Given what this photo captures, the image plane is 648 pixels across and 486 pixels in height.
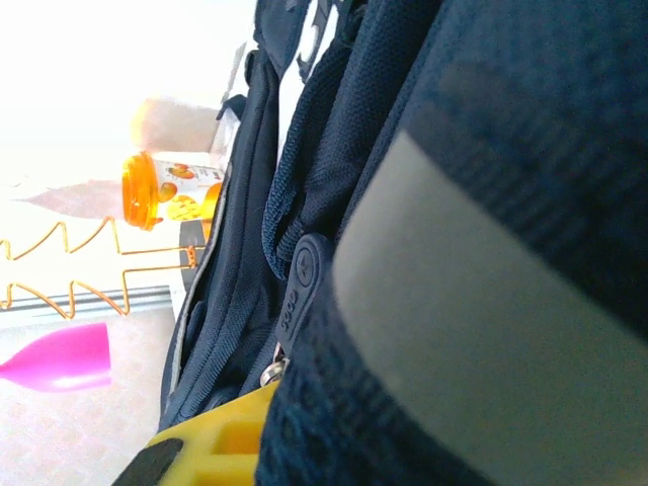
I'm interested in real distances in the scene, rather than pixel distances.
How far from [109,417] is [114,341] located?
14.4 centimetres

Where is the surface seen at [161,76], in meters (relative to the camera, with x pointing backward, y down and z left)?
(-0.438, -0.188, 0.180)

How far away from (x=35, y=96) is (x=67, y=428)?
1.859 ft

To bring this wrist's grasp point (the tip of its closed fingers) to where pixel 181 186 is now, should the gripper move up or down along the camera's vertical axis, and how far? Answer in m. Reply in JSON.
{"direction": "up", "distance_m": 0.105}

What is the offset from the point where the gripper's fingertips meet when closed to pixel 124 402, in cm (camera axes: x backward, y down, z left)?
(-64.9, 25.7, 37.6)

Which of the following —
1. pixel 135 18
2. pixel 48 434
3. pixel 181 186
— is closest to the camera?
pixel 135 18

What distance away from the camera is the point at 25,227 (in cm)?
53.5

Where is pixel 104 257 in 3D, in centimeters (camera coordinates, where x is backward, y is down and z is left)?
(-54.9, 1.6, 30.4)

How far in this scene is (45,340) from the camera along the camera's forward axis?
1.600 ft

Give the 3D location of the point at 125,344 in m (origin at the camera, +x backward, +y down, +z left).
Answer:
(-0.798, 0.198, 0.401)

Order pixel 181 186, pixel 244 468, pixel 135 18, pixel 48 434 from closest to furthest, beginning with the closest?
pixel 244 468 < pixel 135 18 < pixel 181 186 < pixel 48 434

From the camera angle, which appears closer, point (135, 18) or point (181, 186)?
point (135, 18)

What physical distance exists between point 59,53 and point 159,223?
0.19 m

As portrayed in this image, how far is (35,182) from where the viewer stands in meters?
0.50

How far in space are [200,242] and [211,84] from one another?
0.21m

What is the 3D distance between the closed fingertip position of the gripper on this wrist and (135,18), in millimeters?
418

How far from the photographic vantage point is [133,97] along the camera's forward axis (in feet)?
1.47

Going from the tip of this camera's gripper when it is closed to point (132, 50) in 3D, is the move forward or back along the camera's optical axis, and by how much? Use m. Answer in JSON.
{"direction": "forward", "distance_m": 0.307}

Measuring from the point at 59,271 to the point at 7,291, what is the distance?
0.194 feet

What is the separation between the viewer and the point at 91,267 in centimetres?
53.3

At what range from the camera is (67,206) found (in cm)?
56.1

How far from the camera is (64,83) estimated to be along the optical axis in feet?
1.32

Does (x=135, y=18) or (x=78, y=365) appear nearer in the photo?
(x=135, y=18)

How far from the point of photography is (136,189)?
0.45 meters

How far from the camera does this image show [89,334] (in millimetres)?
500

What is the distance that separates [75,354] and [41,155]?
243 mm

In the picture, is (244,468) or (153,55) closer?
(244,468)
